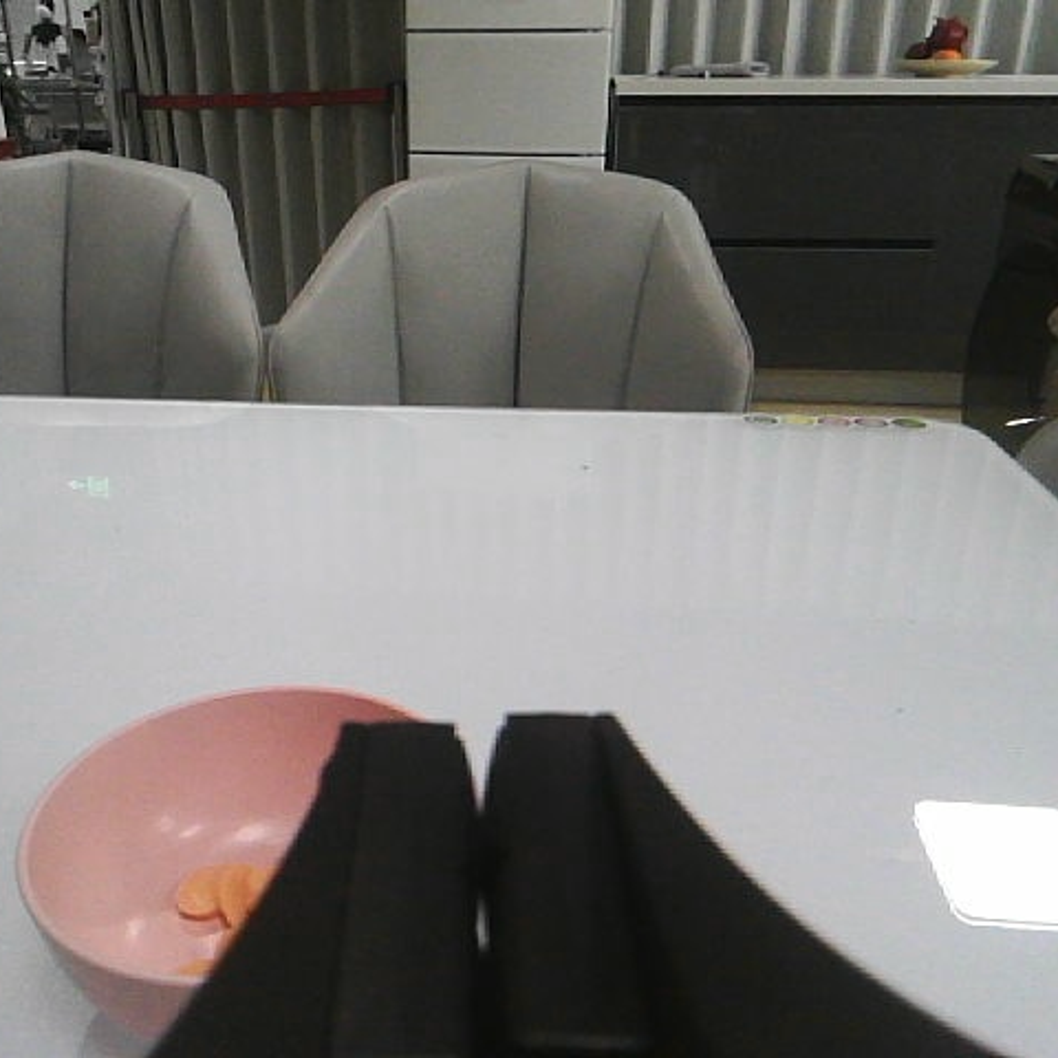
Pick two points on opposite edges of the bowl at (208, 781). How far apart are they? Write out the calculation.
True size ≈ 7.2 cm
Edge pixels: (102, 740), (255, 863)
Size in pixels = sqrt((255 - 102)^2 + (863 - 740)^2) = 196 px
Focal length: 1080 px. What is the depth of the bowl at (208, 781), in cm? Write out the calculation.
Depth = focal length * true size / size in pixels = 1080 * 7.2 / 196 = 39.7 cm
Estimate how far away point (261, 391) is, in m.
1.153
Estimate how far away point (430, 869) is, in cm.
8.8
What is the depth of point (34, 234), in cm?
123.1
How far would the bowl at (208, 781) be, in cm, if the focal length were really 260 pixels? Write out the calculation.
Depth = focal length * true size / size in pixels = 260 * 7.2 / 196 = 9.6 cm
